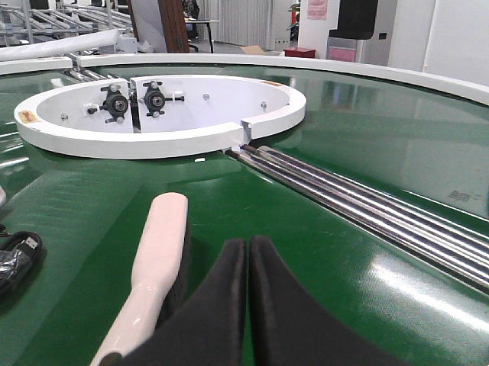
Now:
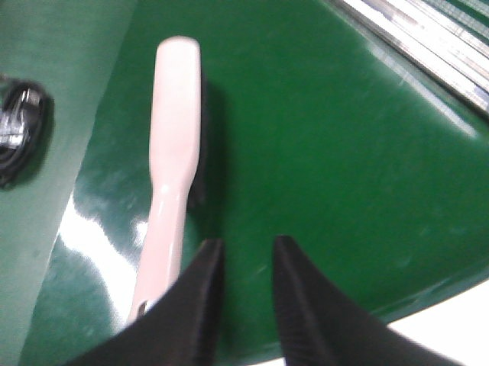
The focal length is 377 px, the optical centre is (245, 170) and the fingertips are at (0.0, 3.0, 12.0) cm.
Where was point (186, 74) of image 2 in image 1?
[175, 212]
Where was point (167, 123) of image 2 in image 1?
[153, 241]
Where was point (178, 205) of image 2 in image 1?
[155, 295]
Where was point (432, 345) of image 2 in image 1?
out of view
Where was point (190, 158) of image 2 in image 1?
[171, 264]
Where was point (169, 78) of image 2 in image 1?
[159, 215]
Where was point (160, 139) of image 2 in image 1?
[144, 252]
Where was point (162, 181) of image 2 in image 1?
[141, 278]
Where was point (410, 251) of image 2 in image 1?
out of view
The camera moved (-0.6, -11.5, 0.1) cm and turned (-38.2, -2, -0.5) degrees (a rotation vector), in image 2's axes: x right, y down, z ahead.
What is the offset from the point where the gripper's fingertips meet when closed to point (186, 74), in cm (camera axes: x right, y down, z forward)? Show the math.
In image 1: (175, 212)
Lens distortion: small
Corrected for the turn = (175, 212) rotated by (38.2, 2, 0.5) degrees = (179, -64)
Shift in y = -64 - 74 = -138 px
Pixels from centre = -64 - 170 = -234 px
Depth = (focal length * move down - pixels from centre * move ahead) / shift = (377 * (-11.5) - (-234) * 0.1) / (-138) = (-4335.5 - (-23.4)) / (-138) = -4312.1 / (-138) = 31.2 cm
Right of the camera = (x - centre x) * depth / focal length = (186 - 245) * 31.2 / 377 = -4.9 cm
Down from the camera = (y - centre y) * depth / focal length = (74 - 170) * 31.2 / 377 = -7.9 cm
From the fingertips = (right, down, depth) - fingertips = (-4.9, -7.9, 31.2) - (0.0, 3.0, 12.0) = (-4.9, -10.9, 19.2) cm
Between the fingers? no
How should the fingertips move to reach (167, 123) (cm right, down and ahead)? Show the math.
In image 1: (153, 241)
Lens distortion: small
Corrected for the turn = (153, 241) rotated by (38.2, 2, 0.5) degrees = (159, -27)
Shift in y = -27 - 123 = -150 px
Pixels from centre = -27 - 170 = -197 px
Depth = (focal length * move down - pixels from centre * move ahead) / shift = (377 * (-11.5) - (-197) * 0.1) / (-150) = (-4335.5 - (-19.7)) / (-150) = -4315.8 / (-150) = 28.8 cm
Right of the camera = (x - centre x) * depth / focal length = (167 - 245) * 28.8 / 377 = -6.0 cm
Down from the camera = (y - centre y) * depth / focal length = (123 - 170) * 28.8 / 377 = -3.6 cm
From the fingertips = (right, down, depth) - fingertips = (-6.0, -3.6, 28.8) - (0.0, 3.0, 12.0) = (-6.0, -6.6, 16.8) cm
Between the fingers? no
